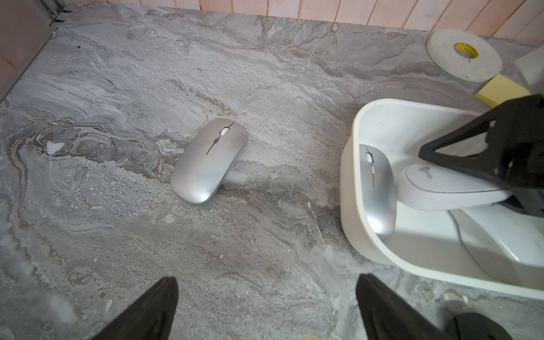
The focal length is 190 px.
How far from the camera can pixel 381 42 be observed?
13.83 inches

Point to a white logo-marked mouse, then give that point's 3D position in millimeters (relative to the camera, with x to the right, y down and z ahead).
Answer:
(441, 188), at (163, 13, 177)

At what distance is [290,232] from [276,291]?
0.181 feet

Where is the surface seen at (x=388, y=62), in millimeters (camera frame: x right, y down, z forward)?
(210, -181, 330)

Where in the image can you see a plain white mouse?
[494, 244]

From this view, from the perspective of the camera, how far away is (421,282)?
19.4 centimetres

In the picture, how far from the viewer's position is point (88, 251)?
0.19 metres

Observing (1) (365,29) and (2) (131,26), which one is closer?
(2) (131,26)

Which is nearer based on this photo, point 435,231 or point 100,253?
point 100,253

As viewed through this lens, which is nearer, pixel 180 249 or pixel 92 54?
pixel 180 249

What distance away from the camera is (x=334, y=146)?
0.26 meters

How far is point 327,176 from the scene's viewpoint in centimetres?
23.8

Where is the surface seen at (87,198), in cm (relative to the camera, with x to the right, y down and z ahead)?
(-20.2, 2.5, 21.4)

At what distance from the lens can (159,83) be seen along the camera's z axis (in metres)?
0.29

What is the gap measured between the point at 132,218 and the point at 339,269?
22.5cm

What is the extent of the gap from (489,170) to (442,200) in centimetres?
4.2

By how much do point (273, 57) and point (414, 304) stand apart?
1.176 ft

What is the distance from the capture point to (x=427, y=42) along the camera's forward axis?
353 mm

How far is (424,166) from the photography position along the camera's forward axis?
196 mm
